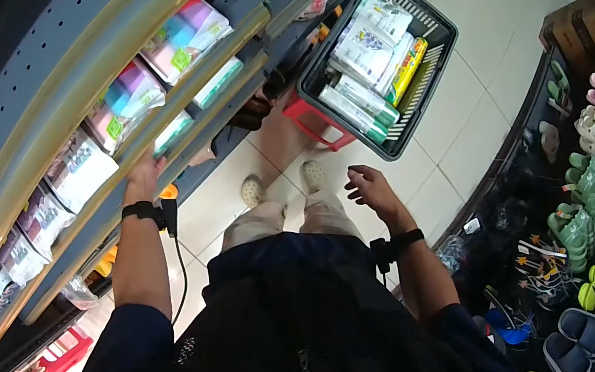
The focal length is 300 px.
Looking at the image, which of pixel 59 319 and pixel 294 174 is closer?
pixel 59 319

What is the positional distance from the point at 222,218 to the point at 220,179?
19.3 cm

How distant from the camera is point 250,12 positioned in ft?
1.315

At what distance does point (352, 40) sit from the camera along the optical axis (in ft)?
2.449

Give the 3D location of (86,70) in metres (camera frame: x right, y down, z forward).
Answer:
(-0.159, -0.087, 0.177)

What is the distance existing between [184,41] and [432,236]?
65.62 inches

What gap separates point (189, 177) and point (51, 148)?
1108 millimetres

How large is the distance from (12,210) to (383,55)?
2.872 ft

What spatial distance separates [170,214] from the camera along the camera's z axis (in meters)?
0.518

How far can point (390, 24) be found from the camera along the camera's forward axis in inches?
29.70

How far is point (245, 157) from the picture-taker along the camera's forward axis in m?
1.423

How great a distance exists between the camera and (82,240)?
0.600 meters

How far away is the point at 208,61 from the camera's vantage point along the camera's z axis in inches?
15.92

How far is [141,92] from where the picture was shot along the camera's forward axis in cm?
36.4

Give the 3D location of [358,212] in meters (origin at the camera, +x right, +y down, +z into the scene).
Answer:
(0.259, 0.114, 1.262)

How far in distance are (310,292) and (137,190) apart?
35.5cm

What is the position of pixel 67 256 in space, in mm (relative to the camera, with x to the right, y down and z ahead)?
(-573, 208, 604)

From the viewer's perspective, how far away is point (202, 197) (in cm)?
147.5

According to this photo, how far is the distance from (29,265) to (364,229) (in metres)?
1.045
